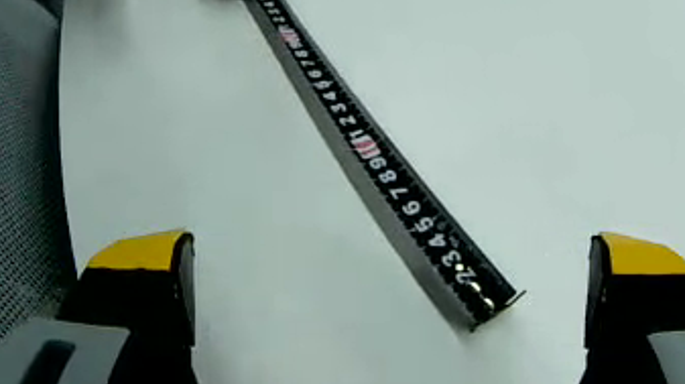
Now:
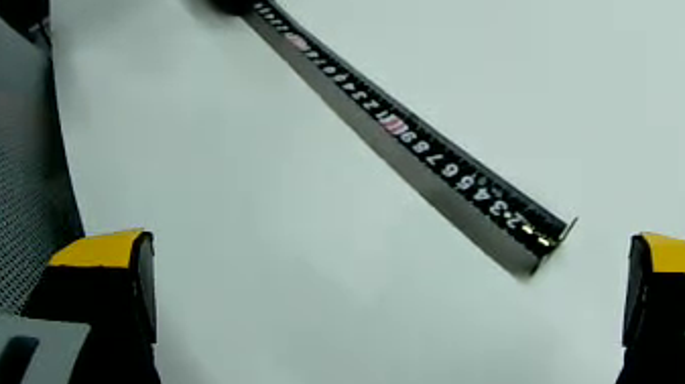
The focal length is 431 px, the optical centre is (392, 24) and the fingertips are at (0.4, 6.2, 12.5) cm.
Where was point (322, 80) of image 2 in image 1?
[305, 84]
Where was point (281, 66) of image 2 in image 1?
[272, 60]
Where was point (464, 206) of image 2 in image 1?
[415, 252]
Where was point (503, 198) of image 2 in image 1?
[458, 248]
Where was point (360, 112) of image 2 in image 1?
[335, 129]
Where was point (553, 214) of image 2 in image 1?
[504, 278]
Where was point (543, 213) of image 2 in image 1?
[495, 274]
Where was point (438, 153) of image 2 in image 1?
[403, 186]
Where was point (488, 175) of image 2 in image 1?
[449, 221]
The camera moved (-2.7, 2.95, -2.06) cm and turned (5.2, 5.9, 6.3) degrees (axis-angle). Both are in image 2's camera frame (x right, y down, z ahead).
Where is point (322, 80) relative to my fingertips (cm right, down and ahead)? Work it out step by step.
Same point in image 1: (305, 84)
Lens distortion: small
With the camera's turn undone = (305, 84) rotated by (-5.2, -5.9, -6.3) degrees = (265, 139)
Parallax in y = 139 − 80 = 59 px
Pixels from centre = 139 − 24 = 115 px
Depth = (focal length × move down − pixels from centre × move ahead) ÷ parallax = (431 × 2.95 − 115 × (-2.06)) ÷ 59 = (1271.45 − (-236.9)) ÷ 59 = 1508.35 ÷ 59 = 25.6 cm
Right of the camera = (x − centre x) × depth ÷ focal length = (322 − 392) × 25.6 ÷ 431 = -4.2 cm
Down from the camera = (y − centre y) × depth ÷ focal length = (80 − 24) × 25.6 ÷ 431 = 3.3 cm
Offset = (right, down, depth) − fingertips = (-4.2, 3.3, 25.6) − (0.4, 6.2, 12.5) = (-4.6, -2.9, 13.1) cm
If I closed now, would that point be between the fingertips? no
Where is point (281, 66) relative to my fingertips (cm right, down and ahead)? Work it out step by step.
Same point in image 1: (272, 60)
Lens distortion: small
With the camera's turn undone = (272, 60) rotated by (-5.2, -5.9, -6.3) degrees = (228, 118)
Parallax in x = 228 − 281 = -53 px
Pixels from centre = 228 − 392 = -164 px
Depth = (focal length × move right − pixels from centre × move ahead) ÷ parallax = (431 × (-2.7) − (-164) × (-2.06)) ÷ (-53) = (-1163.7 − 337.84) ÷ (-53) = -1501.54 ÷ (-53) = 28.3 cm
Right of the camera ≈ -7.5 cm
Down from the camera ≈ 2.8 cm
Offset = (right, down, depth) − fingertips = (-7.5, 2.8, 28.3) − (0.4, 6.2, 12.5) = (-7.9, -3.4, 15.8) cm
If I closed now, would that point be between the fingertips? no
